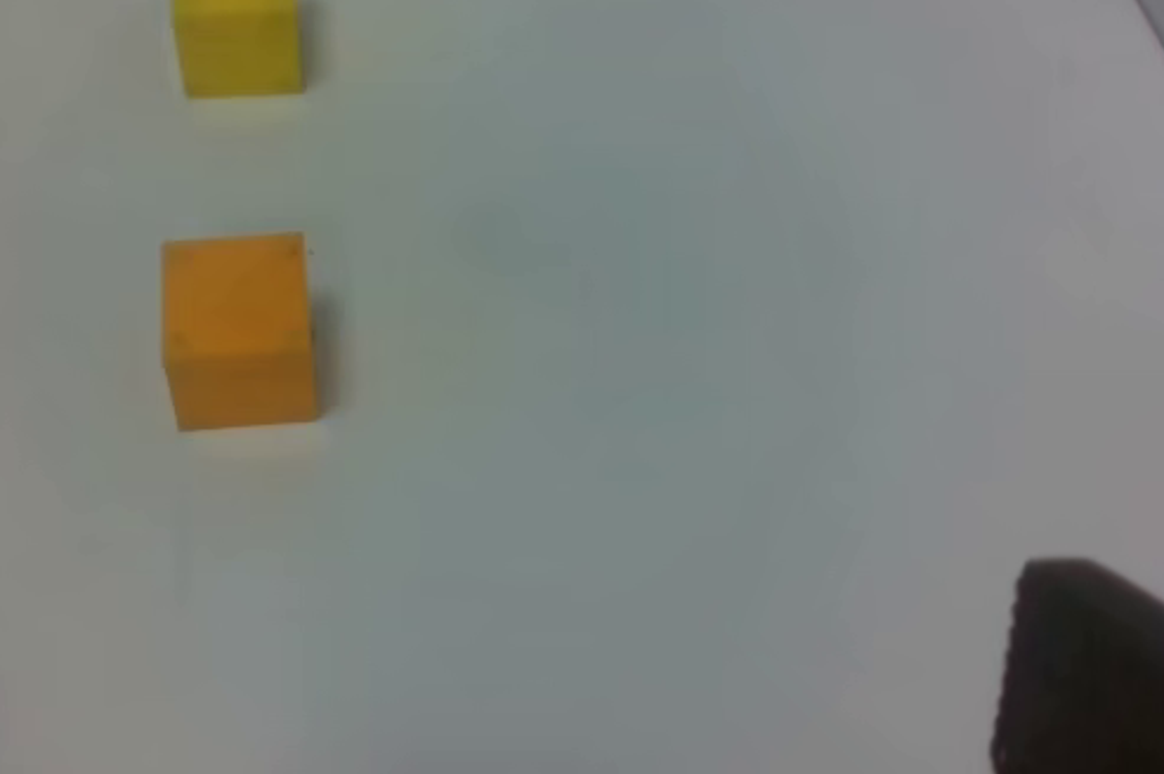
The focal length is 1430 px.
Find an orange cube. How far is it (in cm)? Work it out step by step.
Position in the image: (239, 345)
Edges: (230, 240), (244, 426)
Apparent span = √((244 - 230)² + (426 - 240)²) = 187 px
Real span ≈ 5.3 cm
Depth = focal length × real span / apparent span = 1430 × 5.3 / 187 = 40.5 cm
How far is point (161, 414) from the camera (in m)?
0.417
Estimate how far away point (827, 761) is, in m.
0.360
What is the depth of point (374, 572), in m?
0.387
